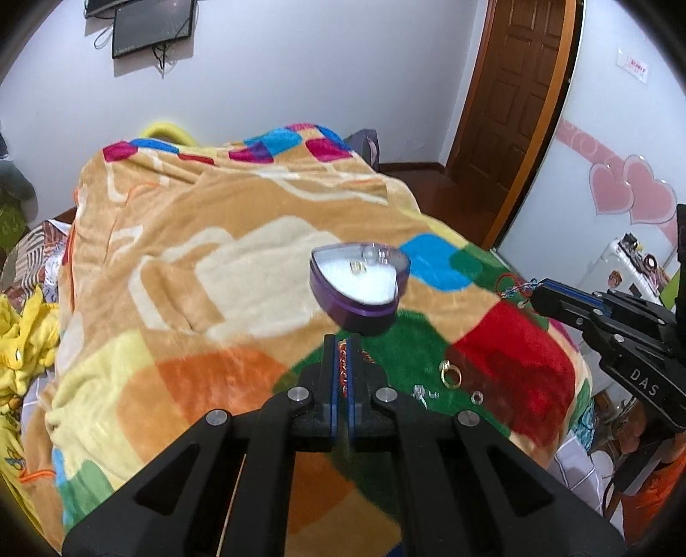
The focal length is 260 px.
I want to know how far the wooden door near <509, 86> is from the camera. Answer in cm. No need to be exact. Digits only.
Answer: 118
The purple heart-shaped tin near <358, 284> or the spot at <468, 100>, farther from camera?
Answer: spot at <468, 100>
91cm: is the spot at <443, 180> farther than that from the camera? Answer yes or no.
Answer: yes
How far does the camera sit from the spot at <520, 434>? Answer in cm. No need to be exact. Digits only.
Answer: 16
